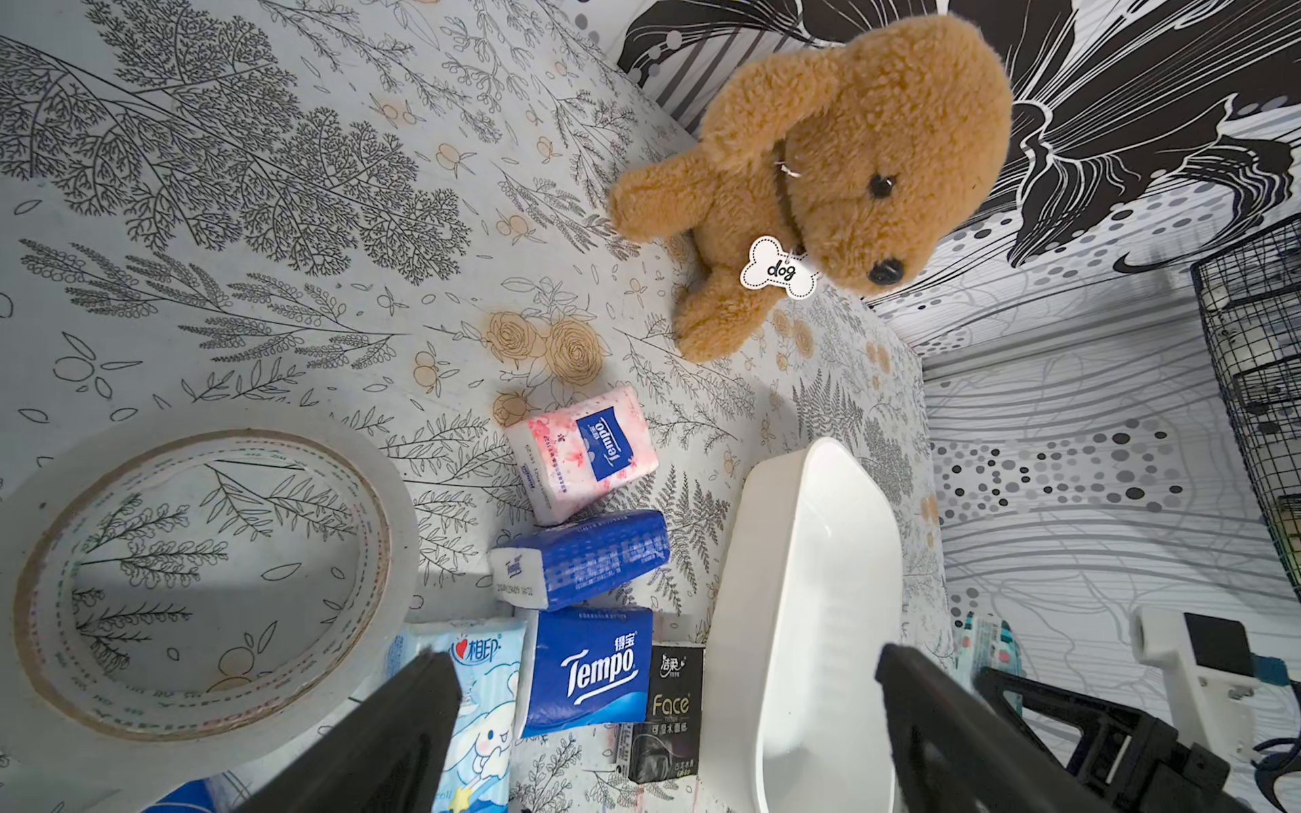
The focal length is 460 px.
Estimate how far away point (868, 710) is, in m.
0.342
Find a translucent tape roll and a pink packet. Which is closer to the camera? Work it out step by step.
Translucent tape roll: pixel (210, 546), depth ≈ 16.2 cm
Pink packet: pixel (585, 450), depth ≈ 24.1 cm
Compare the depths: 16.2 < 24.1
Closer to the camera: translucent tape roll
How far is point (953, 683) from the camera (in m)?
0.078
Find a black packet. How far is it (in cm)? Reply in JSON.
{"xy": [657, 743], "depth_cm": 24.5}
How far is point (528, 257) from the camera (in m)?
0.274
